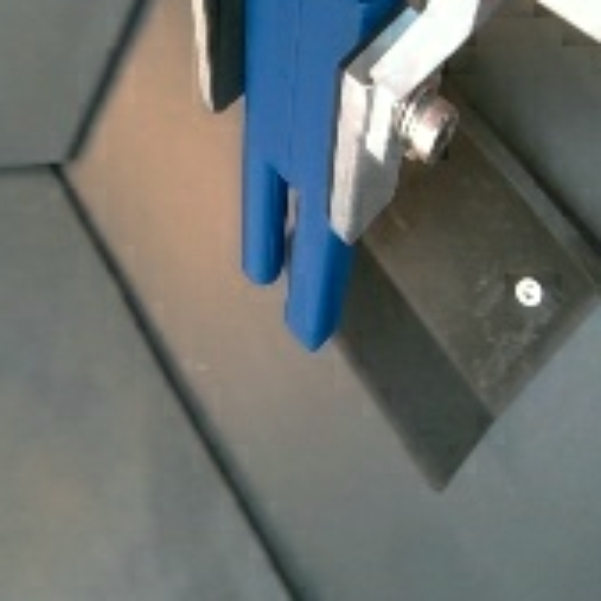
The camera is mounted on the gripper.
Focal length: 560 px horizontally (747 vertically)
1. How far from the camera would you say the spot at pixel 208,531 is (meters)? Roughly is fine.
Approx. 0.35 m.
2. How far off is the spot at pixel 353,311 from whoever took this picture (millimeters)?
Approx. 283 mm.
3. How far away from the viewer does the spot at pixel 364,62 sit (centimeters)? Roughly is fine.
Approx. 10 cm.
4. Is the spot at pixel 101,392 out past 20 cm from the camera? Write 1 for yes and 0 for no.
1
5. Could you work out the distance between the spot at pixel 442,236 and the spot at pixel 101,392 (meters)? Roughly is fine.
Approx. 0.23 m.
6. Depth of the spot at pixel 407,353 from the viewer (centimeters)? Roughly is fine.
Approx. 28 cm.
